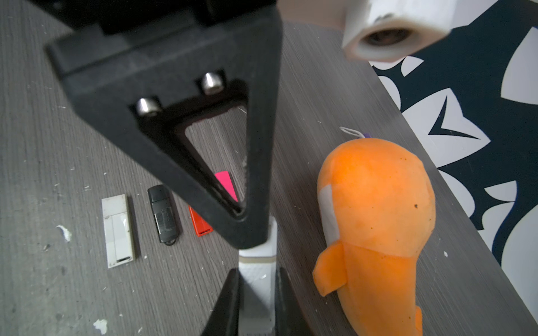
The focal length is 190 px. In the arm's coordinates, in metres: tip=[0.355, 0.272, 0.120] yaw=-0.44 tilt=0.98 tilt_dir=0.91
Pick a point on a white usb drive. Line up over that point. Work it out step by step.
White usb drive: at (259, 261)
Where the gripper would land: (260, 277)
Gap right in the image: about -0.004 m
Gap up in the image: about 0.006 m
Image right, in the arm's axes = (cos(yaw), sin(yaw)) = (cos(-0.44), sin(-0.44)) = (0.905, -0.426)
Image up, in the arm's axes = (-sin(yaw), cos(yaw)) = (0.426, 0.905)
Move = gap right * image right + gap up * image up = -0.004 * (0.905, -0.426) + 0.006 * (0.426, 0.905) = (-0.001, 0.007) m
Target = tip + move = (0.355, 0.272) + (-0.001, 0.007) = (0.354, 0.279) m
Distance to move = sqrt((-0.001)^2 + 0.007^2) = 0.007 m
Lined up before the move (within 0.02 m)? 0.007 < 0.02, so yes
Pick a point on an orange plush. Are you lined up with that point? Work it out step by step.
Orange plush: at (375, 209)
Where the gripper would land: (260, 277)
Gap right in the image: about 0.109 m
Gap up in the image: about 0.048 m
Image right, in the arm's axes = (cos(yaw), sin(yaw)) = (cos(-0.44), sin(-0.44)) = (0.905, -0.426)
Image up, in the arm's axes = (-sin(yaw), cos(yaw)) = (0.426, 0.905)
Move = gap right * image right + gap up * image up = 0.109 * (0.905, -0.426) + 0.048 * (0.426, 0.905) = (0.119, -0.003) m
Target = tip + move = (0.355, 0.272) + (0.119, -0.003) = (0.474, 0.269) m
Distance to move = sqrt(0.119^2 + (-0.003)^2) = 0.119 m
Lined up (within 0.02 m)? 0.119 >= 0.02, so no
